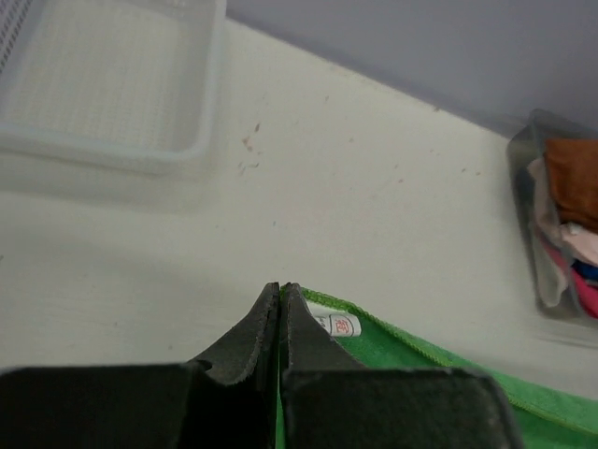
What distance separates the spot at (294, 363) from the spot at (553, 244) in centimetres?
71.0 cm
the camera and the spot at (26, 110) less than 80 cm apart?
Yes
Camera distance of the spot at (553, 244) in centimetres?
63.2 cm
